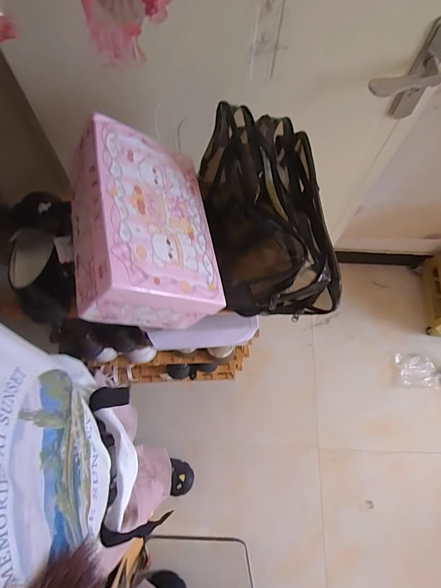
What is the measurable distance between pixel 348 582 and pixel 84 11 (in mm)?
1646

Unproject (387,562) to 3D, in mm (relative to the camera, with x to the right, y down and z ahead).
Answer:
(564, 910, 1159)

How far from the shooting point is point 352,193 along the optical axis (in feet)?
3.13

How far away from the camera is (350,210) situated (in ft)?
3.45

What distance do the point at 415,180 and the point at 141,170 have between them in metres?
0.93

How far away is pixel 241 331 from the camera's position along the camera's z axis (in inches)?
27.44

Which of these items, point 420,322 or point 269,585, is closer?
point 269,585

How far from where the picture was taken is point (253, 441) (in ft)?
4.25

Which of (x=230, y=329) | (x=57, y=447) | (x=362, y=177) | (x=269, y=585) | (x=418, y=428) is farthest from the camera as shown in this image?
(x=418, y=428)

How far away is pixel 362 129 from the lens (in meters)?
0.76

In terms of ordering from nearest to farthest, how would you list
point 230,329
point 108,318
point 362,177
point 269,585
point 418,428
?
1. point 108,318
2. point 230,329
3. point 362,177
4. point 269,585
5. point 418,428

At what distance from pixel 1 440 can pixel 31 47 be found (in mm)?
670

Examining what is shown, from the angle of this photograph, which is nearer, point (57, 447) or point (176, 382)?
point (57, 447)

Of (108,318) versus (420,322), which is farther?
(420,322)

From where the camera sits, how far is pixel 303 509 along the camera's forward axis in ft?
3.97

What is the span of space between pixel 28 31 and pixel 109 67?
13.2 centimetres

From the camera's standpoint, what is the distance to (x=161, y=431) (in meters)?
1.29

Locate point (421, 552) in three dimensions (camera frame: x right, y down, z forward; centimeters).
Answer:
(68.0, 87.3, 116.2)

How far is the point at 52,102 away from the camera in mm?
723

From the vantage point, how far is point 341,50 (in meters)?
0.63

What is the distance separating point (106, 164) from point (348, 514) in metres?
1.34

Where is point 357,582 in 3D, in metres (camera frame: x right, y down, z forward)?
(0.462, 0.974, 1.152)

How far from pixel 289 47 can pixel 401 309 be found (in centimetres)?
117.2
